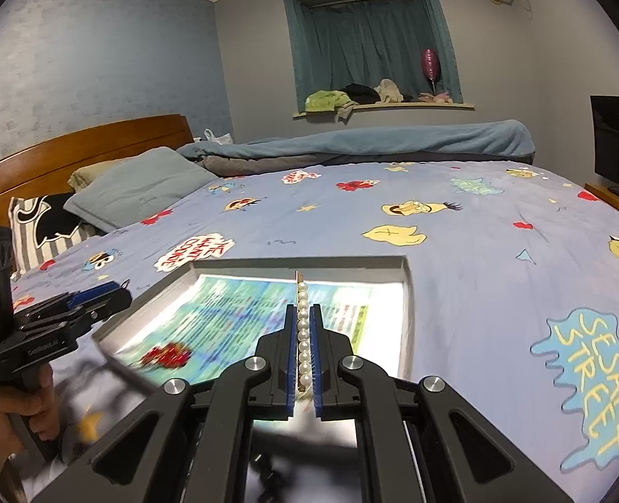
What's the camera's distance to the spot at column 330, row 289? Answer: 0.272 m
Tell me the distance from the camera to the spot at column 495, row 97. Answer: 1.479 m
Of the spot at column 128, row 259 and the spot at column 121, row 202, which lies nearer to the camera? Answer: The spot at column 128, row 259
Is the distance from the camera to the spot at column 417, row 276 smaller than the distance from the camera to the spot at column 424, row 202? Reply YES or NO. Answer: YES
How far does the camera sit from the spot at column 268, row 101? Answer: 2.128 m
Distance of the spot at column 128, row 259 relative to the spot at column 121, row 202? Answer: 0.458 m
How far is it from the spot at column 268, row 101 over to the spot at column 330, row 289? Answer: 2.388 m
